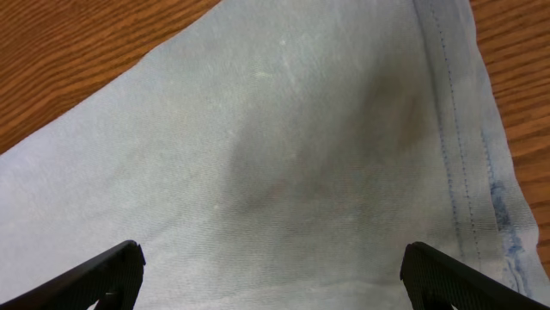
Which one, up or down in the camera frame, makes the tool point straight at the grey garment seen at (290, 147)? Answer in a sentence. Judging by the wrist camera, the tool tip reaches alignment with the grey garment by moving up.
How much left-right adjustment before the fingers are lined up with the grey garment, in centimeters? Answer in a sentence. To be in line with the grey garment, the fingertips should slide 0.9 centimeters to the right.
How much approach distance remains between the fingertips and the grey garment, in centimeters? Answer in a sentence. In the pointing direction, the distance still to close between the jaws and the grey garment is 6.2 centimeters.
